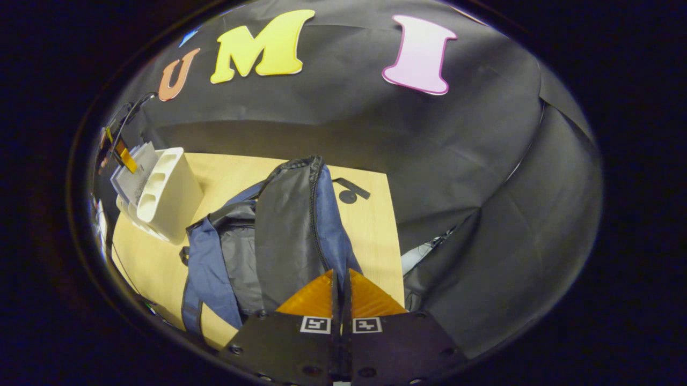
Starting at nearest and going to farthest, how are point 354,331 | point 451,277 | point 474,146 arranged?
1. point 354,331
2. point 474,146
3. point 451,277

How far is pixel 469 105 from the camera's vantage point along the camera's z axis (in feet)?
0.976

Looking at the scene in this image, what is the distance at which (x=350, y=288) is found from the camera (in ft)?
0.363

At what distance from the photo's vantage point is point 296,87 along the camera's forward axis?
1.191 feet

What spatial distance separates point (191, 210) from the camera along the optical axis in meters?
0.397

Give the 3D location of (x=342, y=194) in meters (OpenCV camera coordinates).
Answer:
(0.009, -0.056, 0.546)

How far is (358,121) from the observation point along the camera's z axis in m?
0.439

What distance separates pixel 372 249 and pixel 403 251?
0.718 meters

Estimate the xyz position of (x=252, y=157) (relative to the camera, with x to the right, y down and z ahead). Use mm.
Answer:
(-349, -241, 623)

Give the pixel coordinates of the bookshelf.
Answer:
(163, 195)

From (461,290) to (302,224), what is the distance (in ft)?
2.658

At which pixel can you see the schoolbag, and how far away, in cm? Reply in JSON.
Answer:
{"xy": [290, 225], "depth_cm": 17.5}

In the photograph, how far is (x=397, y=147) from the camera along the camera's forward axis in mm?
495

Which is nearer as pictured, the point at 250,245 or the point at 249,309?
the point at 249,309

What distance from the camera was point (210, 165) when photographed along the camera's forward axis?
57.0 cm

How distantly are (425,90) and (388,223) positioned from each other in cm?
43.1

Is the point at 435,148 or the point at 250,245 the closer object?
the point at 250,245

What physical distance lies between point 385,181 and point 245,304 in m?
0.605

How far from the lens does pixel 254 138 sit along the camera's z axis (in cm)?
52.7
